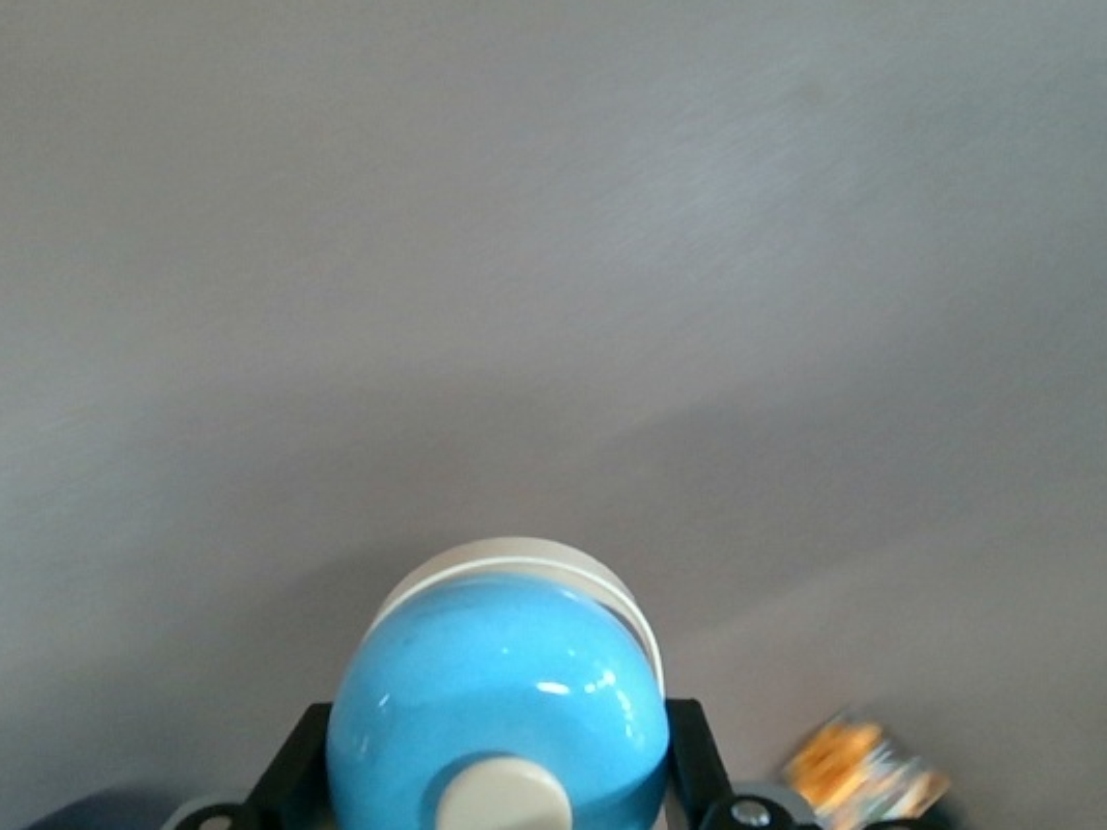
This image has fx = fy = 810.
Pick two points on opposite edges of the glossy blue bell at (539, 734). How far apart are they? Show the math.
Actual size ≈ 5.5 cm
Edge pixels: (328, 734), (666, 734)
Size in the image = 666 - 328 = 338 px
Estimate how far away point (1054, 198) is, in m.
0.235
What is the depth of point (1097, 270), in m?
0.239
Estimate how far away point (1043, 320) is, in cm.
24.0
